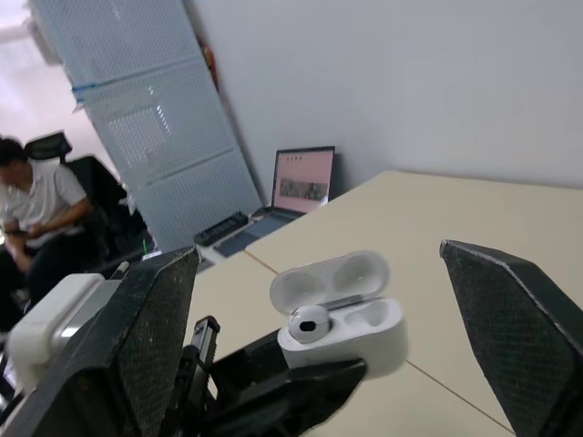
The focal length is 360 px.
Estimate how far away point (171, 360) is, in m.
0.080
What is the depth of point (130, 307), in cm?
6.7
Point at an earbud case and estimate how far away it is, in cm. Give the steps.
Location: (344, 284)
Opposite edges: (323, 261), (349, 359)
Size in pixels = √((349 - 323)² + (359 - 261)²) = 101 px
Physical size ≈ 3.9 cm
Distance from the camera = focal length × physical size / size in pixels = 360 × 3.9 / 101 = 13.9 cm
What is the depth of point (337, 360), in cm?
13.2
